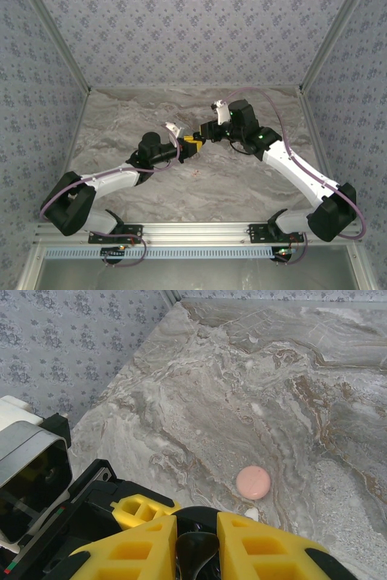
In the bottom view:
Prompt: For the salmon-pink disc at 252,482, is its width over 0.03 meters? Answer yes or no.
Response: yes

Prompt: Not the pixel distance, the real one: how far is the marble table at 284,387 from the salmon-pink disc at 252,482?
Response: 0.186 meters

